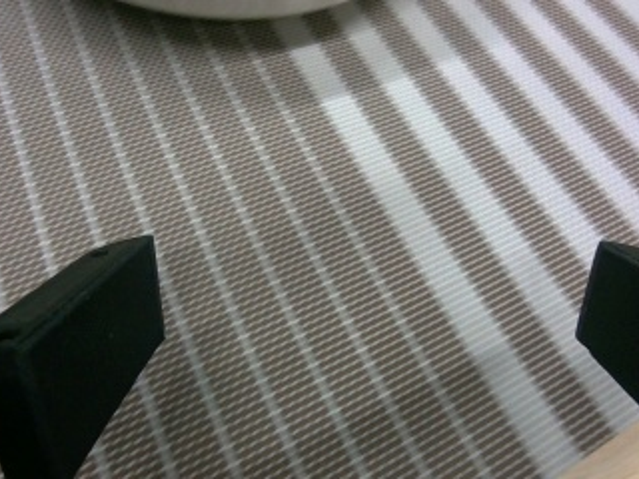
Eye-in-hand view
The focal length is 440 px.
- camera depth of pixel x=598, y=406: 0.11 meters
- camera depth of pixel x=50, y=310: 0.06 meters
- camera depth of pixel x=420, y=414: 0.10 meters
- camera depth of pixel x=248, y=276: 0.12 meters
- camera depth of pixel x=618, y=208: 0.13 meters
- camera depth of pixel x=338, y=102: 0.14 meters
- pixel x=228, y=208 distance from viewpoint: 0.12 meters
